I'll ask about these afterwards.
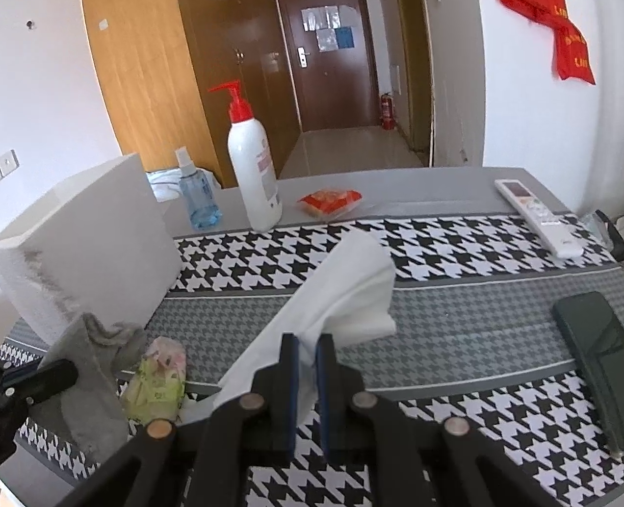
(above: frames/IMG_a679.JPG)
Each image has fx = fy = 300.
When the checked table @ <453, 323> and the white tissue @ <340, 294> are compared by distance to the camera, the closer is the white tissue.
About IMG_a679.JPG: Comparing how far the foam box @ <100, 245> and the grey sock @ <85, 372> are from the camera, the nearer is the grey sock.
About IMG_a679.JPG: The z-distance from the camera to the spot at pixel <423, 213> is 38 cm.
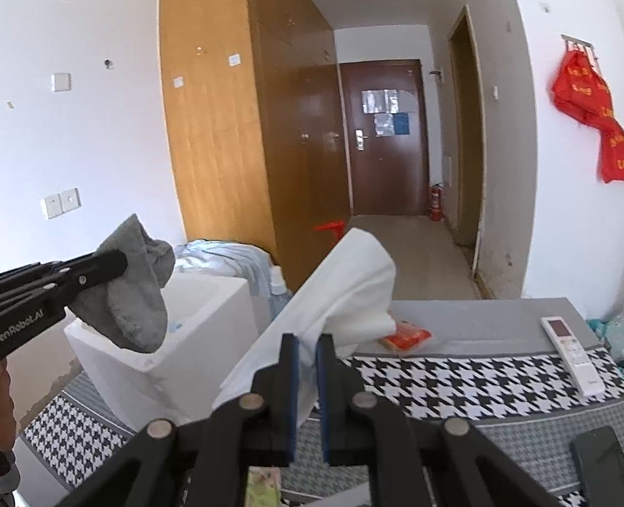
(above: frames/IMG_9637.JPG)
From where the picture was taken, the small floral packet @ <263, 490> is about 21 cm away.
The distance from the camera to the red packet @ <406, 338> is 42 cm.
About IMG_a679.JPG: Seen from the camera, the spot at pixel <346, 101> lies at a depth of 339 cm.
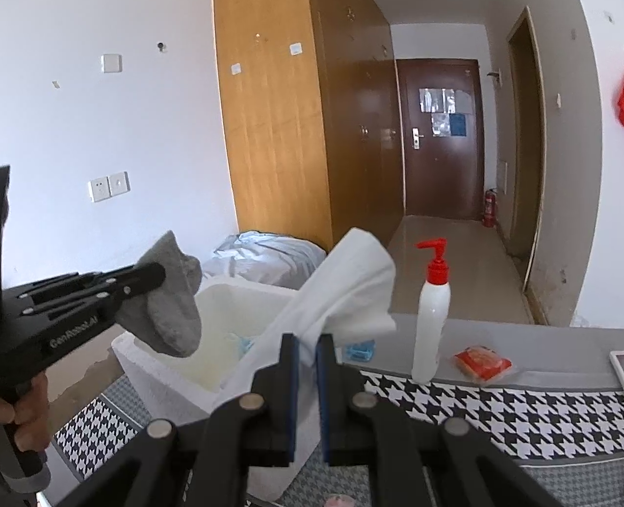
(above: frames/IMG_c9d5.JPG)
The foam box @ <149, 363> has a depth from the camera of 22 cm.
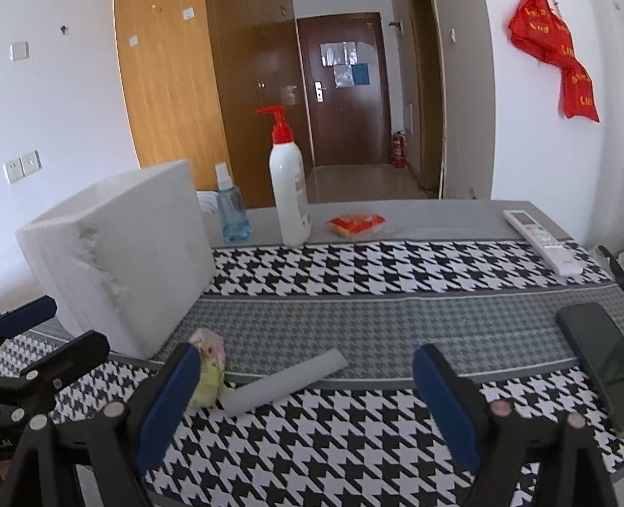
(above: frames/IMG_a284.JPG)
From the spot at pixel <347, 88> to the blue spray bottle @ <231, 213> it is 353 cm.
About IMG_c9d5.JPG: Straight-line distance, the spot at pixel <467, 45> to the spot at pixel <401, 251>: 270 cm.
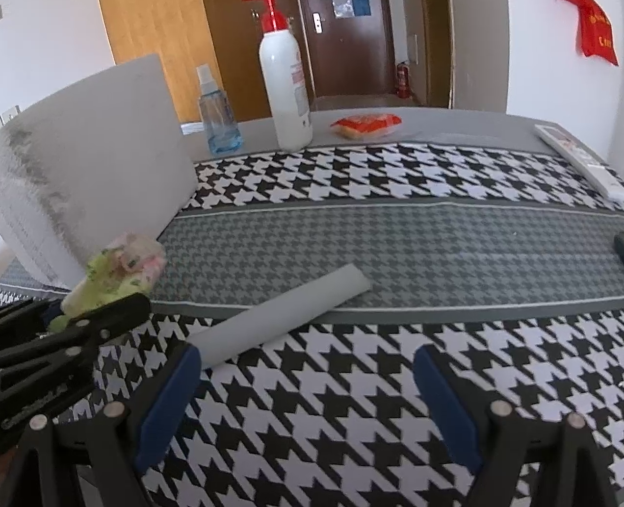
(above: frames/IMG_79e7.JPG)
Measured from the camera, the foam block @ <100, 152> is 17 cm away.
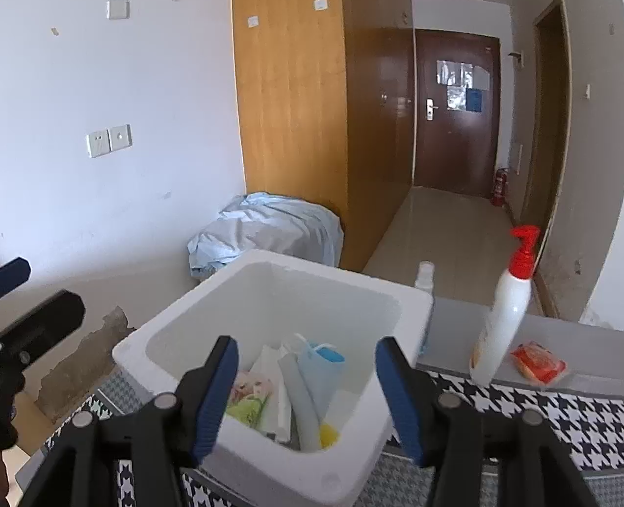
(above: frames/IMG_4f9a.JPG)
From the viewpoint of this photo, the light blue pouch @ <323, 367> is 22 cm away.
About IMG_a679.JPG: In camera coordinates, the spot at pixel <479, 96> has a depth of 104 cm.
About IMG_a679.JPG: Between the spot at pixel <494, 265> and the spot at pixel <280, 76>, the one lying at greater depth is the spot at pixel <280, 76>.
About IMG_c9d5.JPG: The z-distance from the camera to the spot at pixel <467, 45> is 260 cm.
